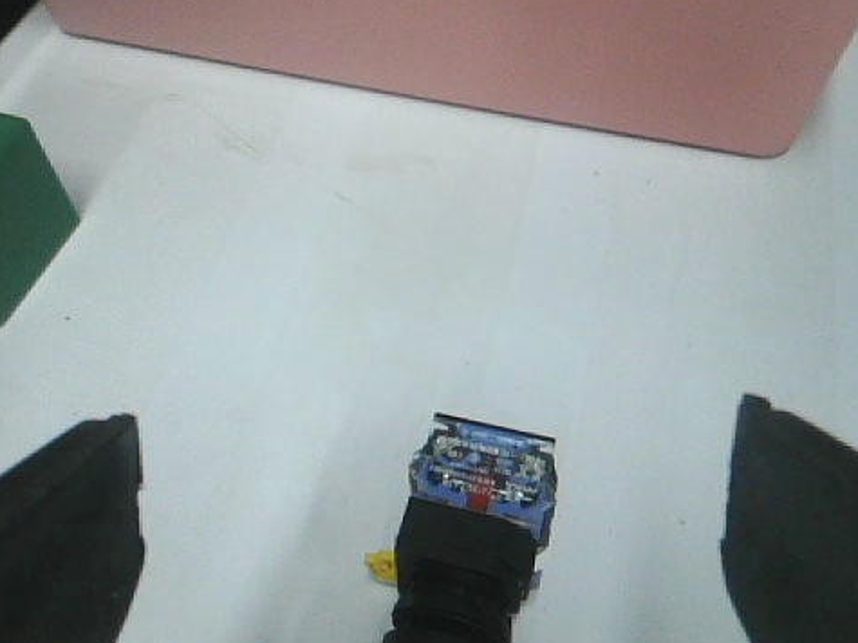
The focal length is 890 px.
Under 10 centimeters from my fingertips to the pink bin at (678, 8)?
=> no
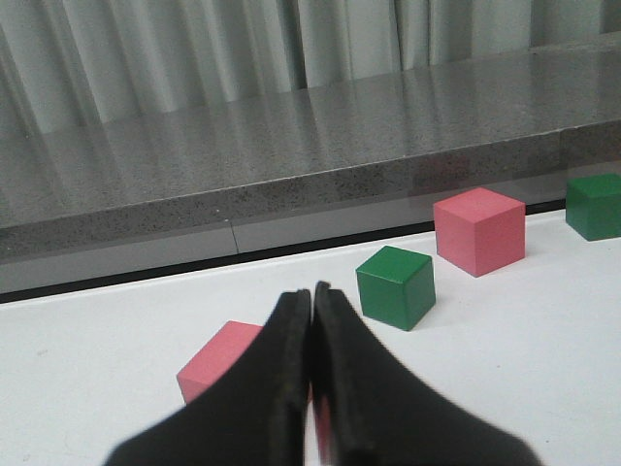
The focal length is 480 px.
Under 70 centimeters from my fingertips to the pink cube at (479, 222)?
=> yes
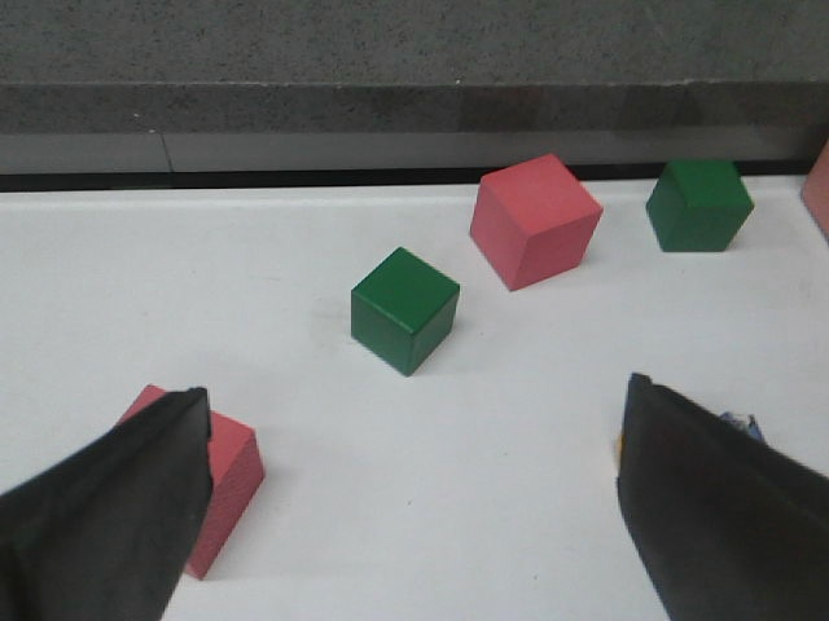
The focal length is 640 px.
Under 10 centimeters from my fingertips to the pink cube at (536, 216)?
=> no
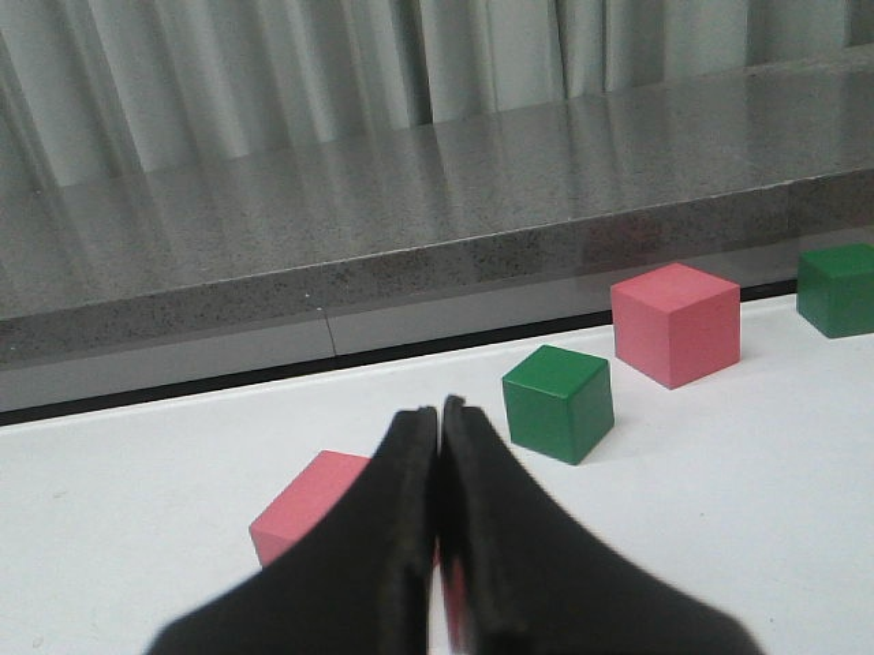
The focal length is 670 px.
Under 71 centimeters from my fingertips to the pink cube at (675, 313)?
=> yes
